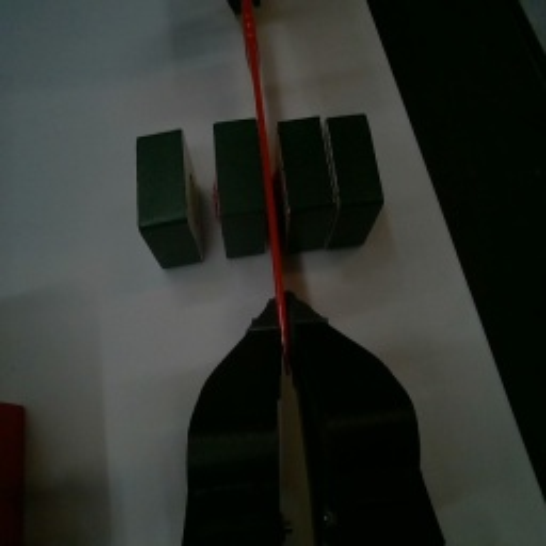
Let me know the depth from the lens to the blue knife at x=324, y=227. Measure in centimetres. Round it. Not visible.
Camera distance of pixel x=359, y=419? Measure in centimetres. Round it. 7
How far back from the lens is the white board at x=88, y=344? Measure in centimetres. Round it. 15
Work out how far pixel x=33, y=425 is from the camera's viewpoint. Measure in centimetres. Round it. 14
